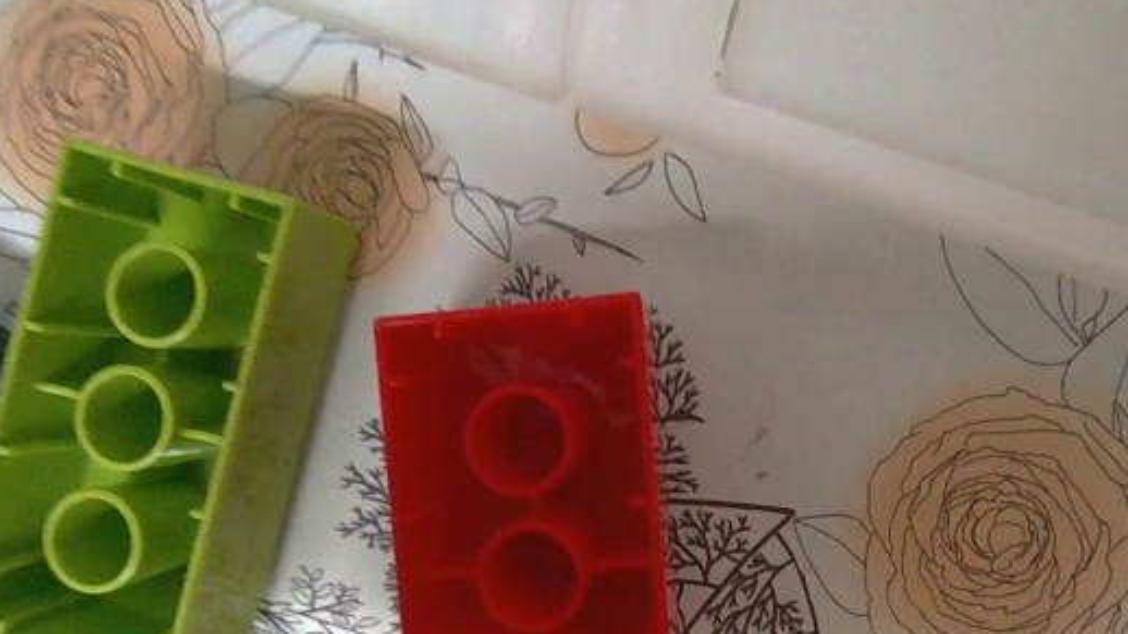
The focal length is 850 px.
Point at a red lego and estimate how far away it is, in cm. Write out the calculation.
Location: (530, 565)
Edges: (399, 592), (668, 569)
Apparent span = √((668 − 399)² + (592 − 569)²) = 270 px
True span ≈ 3.2 cm
Distance = focal length × true span ÷ apparent span = 850 × 3.2 ÷ 270 = 10.1 cm
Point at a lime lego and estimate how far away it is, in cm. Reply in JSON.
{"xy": [138, 445], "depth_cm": 10.9}
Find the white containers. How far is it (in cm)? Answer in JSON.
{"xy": [954, 53], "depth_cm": 7.4}
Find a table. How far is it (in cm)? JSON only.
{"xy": [846, 358], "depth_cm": 11.6}
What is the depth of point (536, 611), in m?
0.10
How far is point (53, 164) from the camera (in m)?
0.13
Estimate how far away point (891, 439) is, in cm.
11.5
